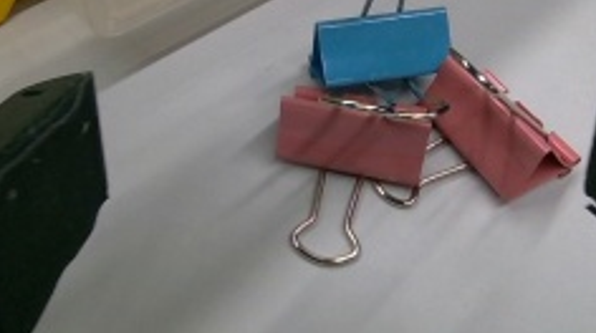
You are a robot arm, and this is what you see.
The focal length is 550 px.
Input: Could a parallel gripper set to 0.96 centimeters close around the pink clip at pixel [518, 152]? Reply YES or NO.
Output: NO
Input: From the image, estimate how long the pink clip at pixel [518, 152] really is. (in cm)
Output: 4.2 centimeters
